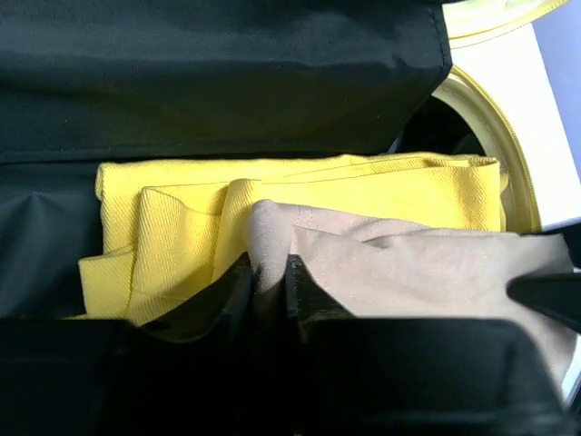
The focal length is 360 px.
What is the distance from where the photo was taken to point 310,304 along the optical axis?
0.295ft

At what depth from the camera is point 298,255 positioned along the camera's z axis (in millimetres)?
142

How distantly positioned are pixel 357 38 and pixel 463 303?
138mm

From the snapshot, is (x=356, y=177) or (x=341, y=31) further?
(x=356, y=177)

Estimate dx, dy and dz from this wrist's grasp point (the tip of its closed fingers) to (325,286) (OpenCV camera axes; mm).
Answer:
(24, 12, 8)

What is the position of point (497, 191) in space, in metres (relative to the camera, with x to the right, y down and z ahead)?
(0.117, -0.017, 0.194)

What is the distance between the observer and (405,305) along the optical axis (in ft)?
0.55

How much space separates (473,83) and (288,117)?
0.377ft

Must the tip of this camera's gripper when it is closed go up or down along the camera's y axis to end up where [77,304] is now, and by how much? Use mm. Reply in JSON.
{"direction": "down", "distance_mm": 27}

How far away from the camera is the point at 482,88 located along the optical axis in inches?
8.16

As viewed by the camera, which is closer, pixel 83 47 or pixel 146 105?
pixel 83 47

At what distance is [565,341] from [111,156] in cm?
23.9

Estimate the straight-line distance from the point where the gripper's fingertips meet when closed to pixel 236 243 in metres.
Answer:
0.02

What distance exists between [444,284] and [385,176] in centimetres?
6.5

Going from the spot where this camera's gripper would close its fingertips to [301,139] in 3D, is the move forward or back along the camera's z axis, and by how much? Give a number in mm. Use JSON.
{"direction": "forward", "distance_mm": 47}

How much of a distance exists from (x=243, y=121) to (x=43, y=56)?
80 mm

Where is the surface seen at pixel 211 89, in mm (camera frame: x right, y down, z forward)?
(-29, -52, 140)

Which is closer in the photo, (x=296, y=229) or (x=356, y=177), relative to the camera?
(x=296, y=229)

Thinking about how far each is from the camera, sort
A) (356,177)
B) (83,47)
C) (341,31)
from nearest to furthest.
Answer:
(83,47)
(341,31)
(356,177)

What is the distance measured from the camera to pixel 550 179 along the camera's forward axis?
0.23m

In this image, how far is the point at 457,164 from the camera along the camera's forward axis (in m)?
0.20

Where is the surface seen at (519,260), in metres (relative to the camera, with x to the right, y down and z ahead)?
(0.124, 0.020, 0.185)

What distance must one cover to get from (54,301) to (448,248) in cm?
20.1

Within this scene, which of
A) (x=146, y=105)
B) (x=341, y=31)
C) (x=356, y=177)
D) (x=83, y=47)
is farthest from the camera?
(x=356, y=177)

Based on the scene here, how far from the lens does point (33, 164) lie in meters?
0.15

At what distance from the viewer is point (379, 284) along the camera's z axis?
6.53 inches

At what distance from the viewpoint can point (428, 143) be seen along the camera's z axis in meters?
0.26
